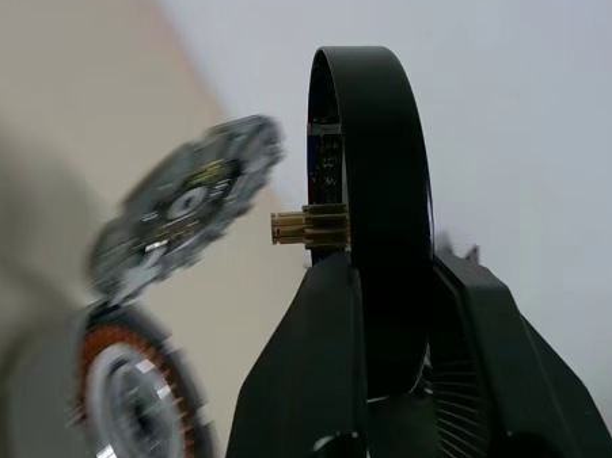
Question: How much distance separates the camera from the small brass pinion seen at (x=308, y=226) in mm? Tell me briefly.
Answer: Approximately 119 millimetres.

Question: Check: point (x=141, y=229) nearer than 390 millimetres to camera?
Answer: Yes

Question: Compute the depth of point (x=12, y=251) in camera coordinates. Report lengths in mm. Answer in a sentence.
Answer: It's about 211 millimetres away.

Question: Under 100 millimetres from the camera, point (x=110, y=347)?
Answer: No

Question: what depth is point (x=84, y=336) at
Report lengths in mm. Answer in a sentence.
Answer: Its depth is about 185 millimetres.

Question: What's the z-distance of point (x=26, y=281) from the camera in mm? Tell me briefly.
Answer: About 211 millimetres from the camera.

